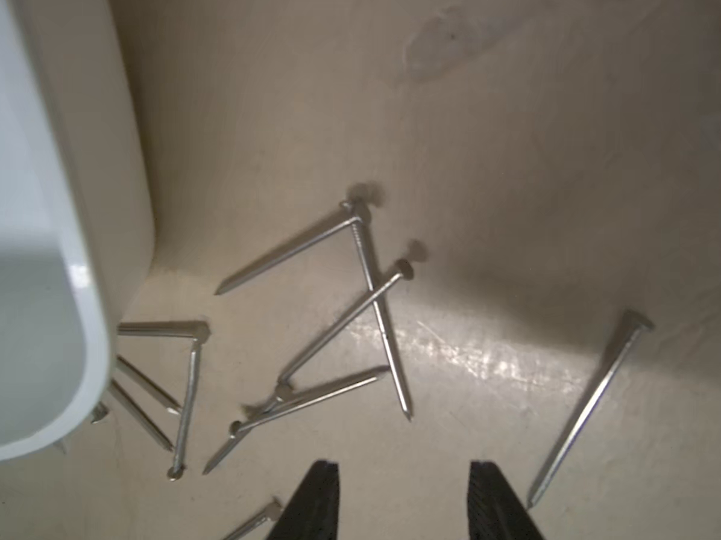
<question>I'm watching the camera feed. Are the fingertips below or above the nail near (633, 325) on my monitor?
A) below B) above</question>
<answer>A) below</answer>
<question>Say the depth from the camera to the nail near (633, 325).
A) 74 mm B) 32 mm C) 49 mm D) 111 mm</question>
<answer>D) 111 mm</answer>
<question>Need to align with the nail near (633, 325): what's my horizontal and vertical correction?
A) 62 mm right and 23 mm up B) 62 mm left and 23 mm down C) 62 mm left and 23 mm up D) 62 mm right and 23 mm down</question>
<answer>A) 62 mm right and 23 mm up</answer>
